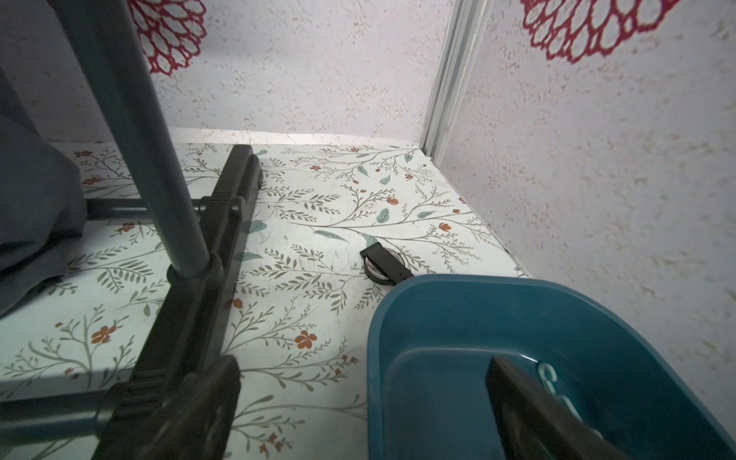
Right or left: which way to slide the gripper toward the blue bin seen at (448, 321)? Reply in plain English.
In this image, the blue bin sits on the gripper's right.
Looking down the gripper's axis, how far ahead of the tips is the blue bin? Reply in plain English.
The gripper's remaining advance to be level with the blue bin is 3.0 inches.
